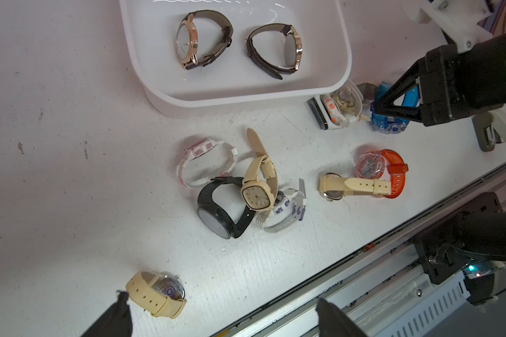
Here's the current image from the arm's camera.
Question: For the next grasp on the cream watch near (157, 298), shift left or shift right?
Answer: The cream watch near (157, 298)? left.

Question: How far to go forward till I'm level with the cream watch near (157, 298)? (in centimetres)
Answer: Still 6.7 centimetres.

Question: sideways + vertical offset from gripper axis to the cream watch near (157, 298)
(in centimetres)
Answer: You'd move 4.8 centimetres left and 7.5 centimetres down.

